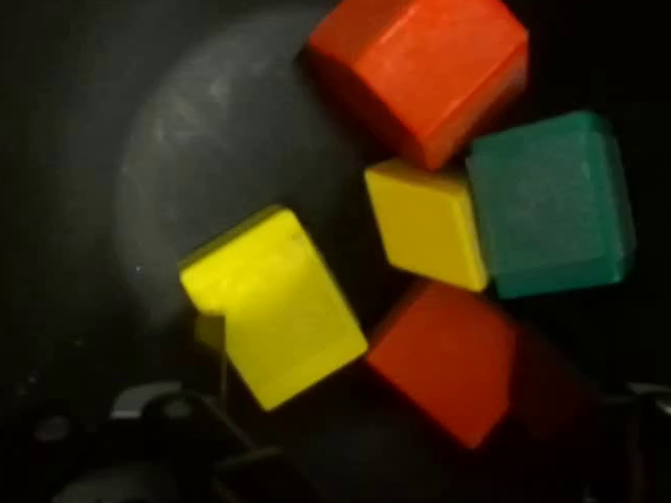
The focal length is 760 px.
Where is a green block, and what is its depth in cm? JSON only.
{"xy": [552, 209], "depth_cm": 15.2}
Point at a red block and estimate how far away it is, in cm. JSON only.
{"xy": [449, 359], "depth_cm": 17.1}
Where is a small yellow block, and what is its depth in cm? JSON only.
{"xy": [424, 221], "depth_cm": 16.2}
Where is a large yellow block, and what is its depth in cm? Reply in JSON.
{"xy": [284, 303], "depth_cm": 16.4}
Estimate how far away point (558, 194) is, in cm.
15.1
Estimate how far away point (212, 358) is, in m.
0.139
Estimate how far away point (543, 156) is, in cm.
15.0
